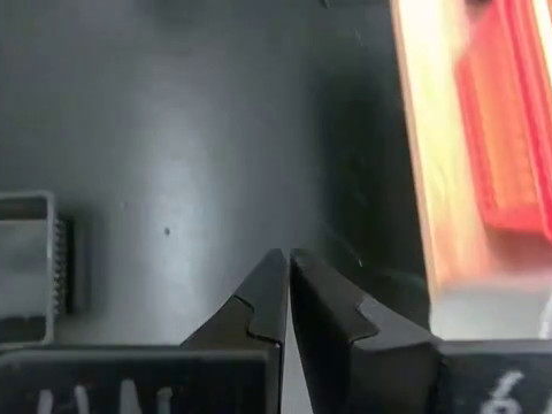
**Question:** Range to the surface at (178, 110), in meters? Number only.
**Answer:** 0.342

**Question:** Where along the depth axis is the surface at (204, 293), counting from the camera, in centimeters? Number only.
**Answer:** 32.0

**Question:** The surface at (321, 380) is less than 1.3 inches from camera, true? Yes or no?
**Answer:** no

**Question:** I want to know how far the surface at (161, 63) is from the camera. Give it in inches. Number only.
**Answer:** 13.7

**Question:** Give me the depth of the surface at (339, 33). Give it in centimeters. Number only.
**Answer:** 36.7

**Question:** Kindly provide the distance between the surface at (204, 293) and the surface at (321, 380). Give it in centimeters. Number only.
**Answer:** 25.9

